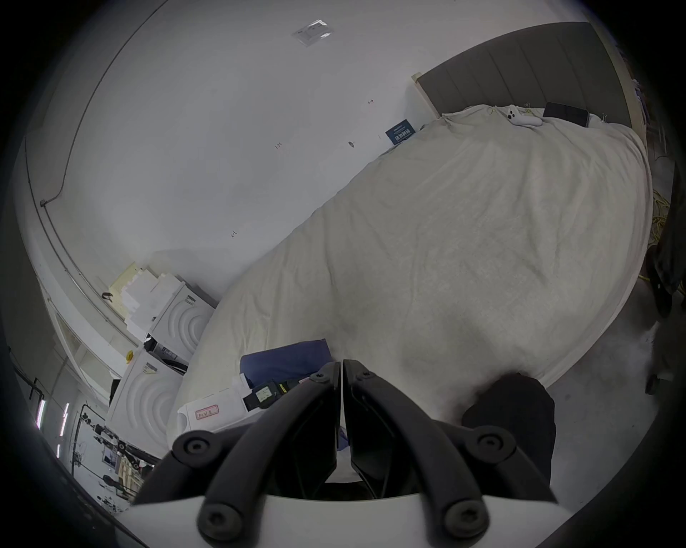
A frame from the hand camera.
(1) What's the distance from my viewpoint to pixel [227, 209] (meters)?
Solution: 1.19m.
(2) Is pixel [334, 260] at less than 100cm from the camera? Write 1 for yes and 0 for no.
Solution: 1
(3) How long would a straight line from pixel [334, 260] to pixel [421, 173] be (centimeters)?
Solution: 38cm.
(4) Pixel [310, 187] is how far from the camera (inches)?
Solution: 47in.
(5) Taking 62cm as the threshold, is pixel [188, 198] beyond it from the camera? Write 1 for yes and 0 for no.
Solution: 1
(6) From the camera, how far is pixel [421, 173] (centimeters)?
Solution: 55cm.
